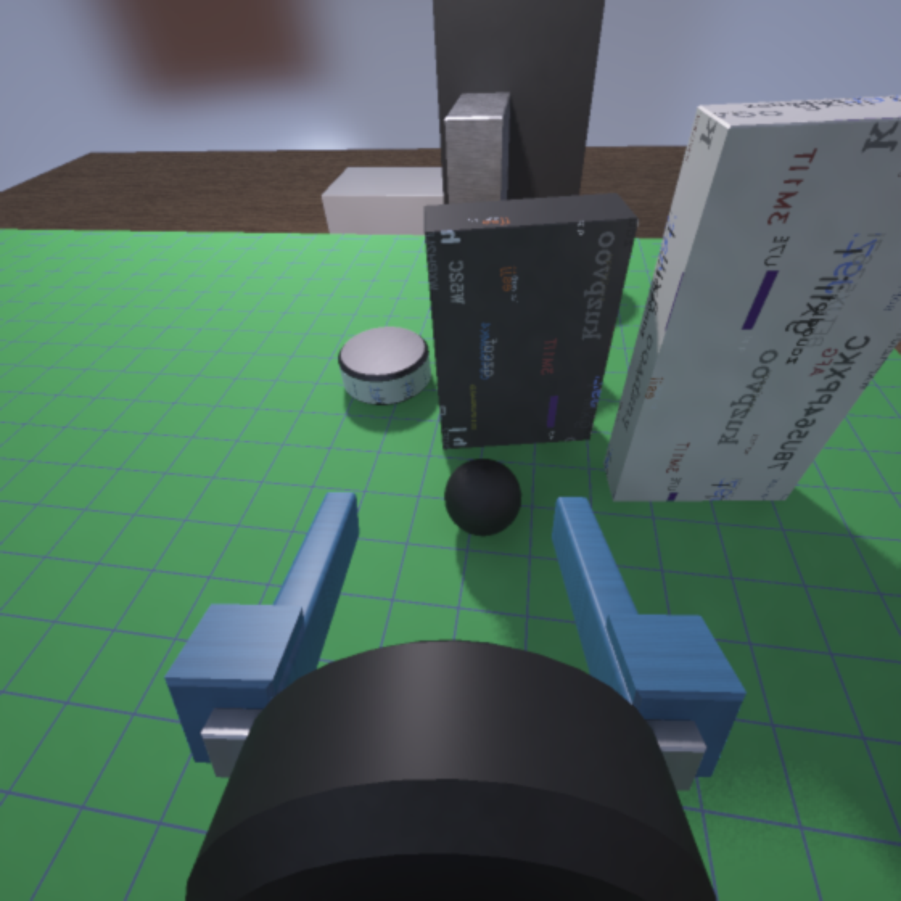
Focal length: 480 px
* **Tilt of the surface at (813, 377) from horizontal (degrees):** 90 deg
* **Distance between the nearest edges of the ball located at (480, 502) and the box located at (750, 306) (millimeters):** 71 mm
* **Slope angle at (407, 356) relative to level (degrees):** 1 deg
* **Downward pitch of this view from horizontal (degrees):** 46 deg
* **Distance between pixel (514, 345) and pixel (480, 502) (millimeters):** 111 mm
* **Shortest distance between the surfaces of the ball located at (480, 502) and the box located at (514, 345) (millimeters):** 47 mm
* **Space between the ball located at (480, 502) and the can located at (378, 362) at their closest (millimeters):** 121 mm
